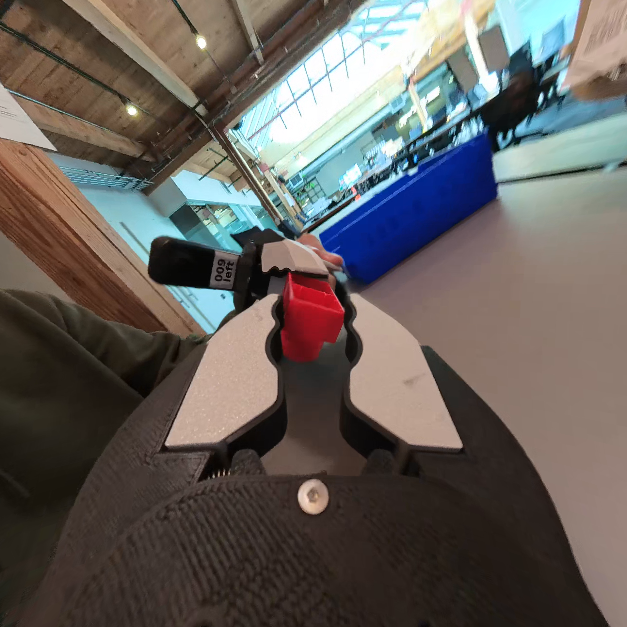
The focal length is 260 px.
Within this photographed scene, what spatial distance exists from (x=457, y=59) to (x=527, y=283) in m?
2.997

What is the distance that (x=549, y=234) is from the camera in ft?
0.888

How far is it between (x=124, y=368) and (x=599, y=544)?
0.484m

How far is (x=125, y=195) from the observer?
445.6 cm

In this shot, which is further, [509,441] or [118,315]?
[118,315]

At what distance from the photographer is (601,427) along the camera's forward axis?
0.405 feet

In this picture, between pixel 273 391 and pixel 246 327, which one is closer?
pixel 273 391

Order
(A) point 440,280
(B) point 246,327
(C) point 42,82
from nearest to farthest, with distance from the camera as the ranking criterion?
(B) point 246,327 → (A) point 440,280 → (C) point 42,82

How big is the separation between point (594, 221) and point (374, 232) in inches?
9.74

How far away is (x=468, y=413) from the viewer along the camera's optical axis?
0.070 meters

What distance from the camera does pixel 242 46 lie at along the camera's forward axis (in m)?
4.000

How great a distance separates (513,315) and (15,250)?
158.56 inches

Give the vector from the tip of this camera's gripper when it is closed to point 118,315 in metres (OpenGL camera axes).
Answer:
(-0.620, -0.016, -0.689)

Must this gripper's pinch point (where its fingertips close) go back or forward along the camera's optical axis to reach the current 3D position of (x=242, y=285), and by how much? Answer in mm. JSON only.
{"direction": "forward", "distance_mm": 123}

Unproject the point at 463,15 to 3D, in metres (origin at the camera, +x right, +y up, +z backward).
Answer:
(2.684, 5.329, -4.705)

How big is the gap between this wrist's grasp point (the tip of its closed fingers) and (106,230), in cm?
101.9

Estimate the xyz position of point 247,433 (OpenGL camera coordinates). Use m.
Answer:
(-0.017, -0.030, -0.066)

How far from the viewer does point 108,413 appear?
1.125 ft

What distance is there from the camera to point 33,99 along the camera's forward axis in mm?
2860

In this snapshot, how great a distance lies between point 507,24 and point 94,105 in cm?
663.7

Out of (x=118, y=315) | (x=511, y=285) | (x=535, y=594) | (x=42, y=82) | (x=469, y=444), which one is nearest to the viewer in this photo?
(x=535, y=594)

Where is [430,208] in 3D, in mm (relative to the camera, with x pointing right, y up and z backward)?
(190, 171, -426)

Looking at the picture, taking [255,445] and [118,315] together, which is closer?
[255,445]

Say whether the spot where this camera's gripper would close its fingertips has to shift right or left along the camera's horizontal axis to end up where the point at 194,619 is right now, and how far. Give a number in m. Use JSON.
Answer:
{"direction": "left", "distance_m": 0.017}

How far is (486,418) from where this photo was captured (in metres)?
0.069

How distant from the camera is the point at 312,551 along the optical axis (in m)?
0.043

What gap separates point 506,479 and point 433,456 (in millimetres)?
14
